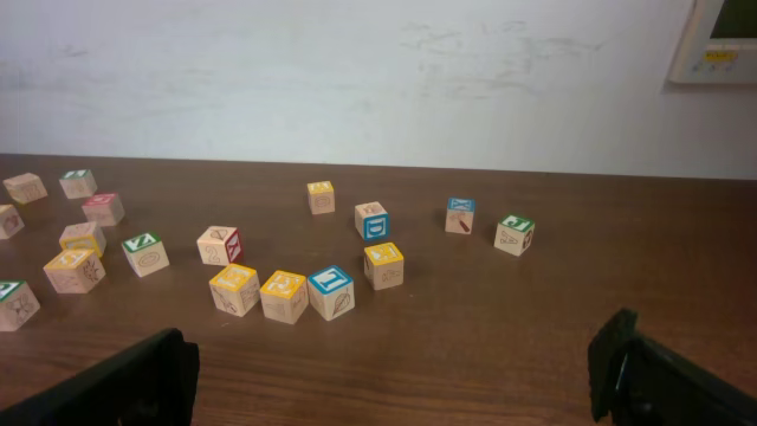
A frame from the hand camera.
> What does the block at <285, 299> measure across in cm?
4.2 centimeters.
> Where along the depth axis is the block at <285, 299>, counting from the camera in cm?
31.9 centimeters.
